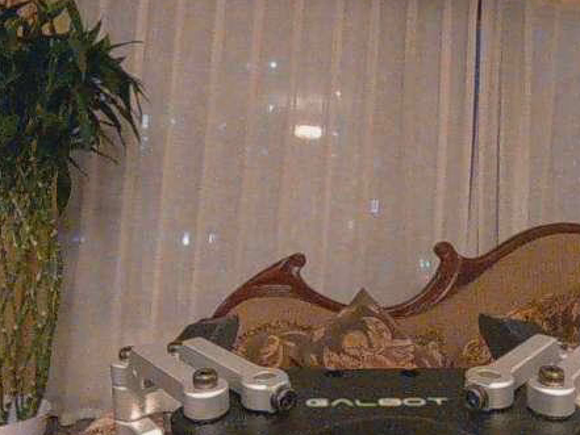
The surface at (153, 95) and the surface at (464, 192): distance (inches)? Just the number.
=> 63.7
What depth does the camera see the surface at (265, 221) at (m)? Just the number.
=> 2.563
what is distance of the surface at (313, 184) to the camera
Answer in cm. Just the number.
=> 256.1
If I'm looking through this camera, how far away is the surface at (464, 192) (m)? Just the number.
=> 2.571
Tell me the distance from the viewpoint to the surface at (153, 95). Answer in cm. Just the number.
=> 256.8
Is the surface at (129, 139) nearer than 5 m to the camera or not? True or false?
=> True.
